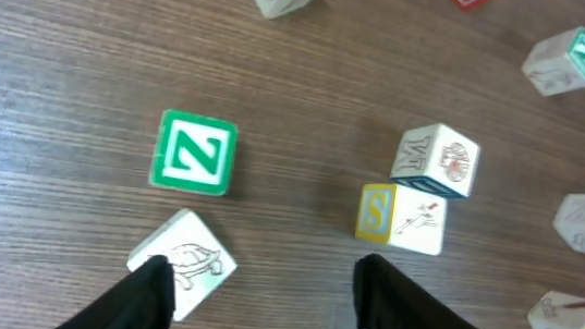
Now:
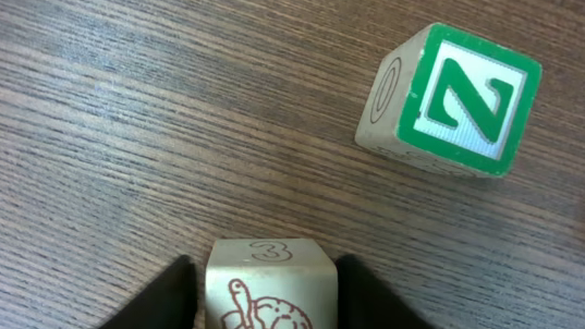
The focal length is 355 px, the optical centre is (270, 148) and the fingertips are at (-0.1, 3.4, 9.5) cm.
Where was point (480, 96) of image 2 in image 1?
[201, 149]
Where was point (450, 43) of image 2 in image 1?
[179, 120]
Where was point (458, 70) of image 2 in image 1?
[186, 136]
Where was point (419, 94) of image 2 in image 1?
[164, 153]
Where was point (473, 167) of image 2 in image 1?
[203, 191]
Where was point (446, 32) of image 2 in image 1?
[174, 115]
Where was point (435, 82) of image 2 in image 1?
[174, 145]
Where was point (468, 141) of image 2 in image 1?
[198, 176]
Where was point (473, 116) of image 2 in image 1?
[199, 161]
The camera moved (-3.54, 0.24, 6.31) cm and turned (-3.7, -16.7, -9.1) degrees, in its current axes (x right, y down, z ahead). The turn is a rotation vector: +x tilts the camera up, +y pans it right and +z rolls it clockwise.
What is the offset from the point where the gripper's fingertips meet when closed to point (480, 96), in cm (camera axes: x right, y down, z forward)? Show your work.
In image 1: (201, 149)
Lens distortion: small
With the camera's turn undone = (201, 149) rotated by (3.7, 16.7, 9.1) degrees = (308, 124)
Shift in x = 308 − 480 = -172 px
Pixels from centre = 308 − 270 = 38 px
Depth = (focal length × move right − pixels from centre × move ahead) / shift = (355 × (-3.54) − 38 × 6.31) / (-172) = (-1256.7 − 239.78) / (-172) = -1496.48 / (-172) = 8.7 cm
Right of the camera = (x − centre x) × depth / focal length = (480 − 270) × 8.7 / 355 = 5.1 cm
Down from the camera = (y − centre y) × depth / focal length = (96 − 148) × 8.7 / 355 = -1.3 cm
From the fingertips = (right, down, depth) − fingertips = (5.1, -1.3, 8.7) − (-0.1, 3.4, 9.5) = (5.2, -4.7, -0.8) cm
Would closing now pinch that exact spot? no
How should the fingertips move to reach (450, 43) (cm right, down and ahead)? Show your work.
In image 1: (179, 120)
Lens distortion: small
With the camera's turn undone = (179, 120) rotated by (3.7, 16.7, 9.1) degrees = (291, 92)
Shift in x = 291 − 450 = -159 px
Pixels from centre = 291 − 270 = 21 px
Depth = (focal length × move right − pixels from centre × move ahead) / shift = (355 × (-3.54) − 21 × 6.31) / (-159) = (-1256.7 − 132.51) / (-159) = -1389.21 / (-159) = 8.7 cm
Right of the camera = (x − centre x) × depth / focal length = (450 − 270) × 8.7 / 355 = 4.4 cm
Down from the camera = (y − centre y) × depth / focal length = (43 − 148) × 8.7 / 355 = -2.6 cm
From the fingertips = (right, down, depth) − fingertips = (4.4, -2.6, 8.7) − (-0.1, 3.4, 9.5) = (4.5, -6.0, -0.8) cm
Would closing now pinch that exact spot? no
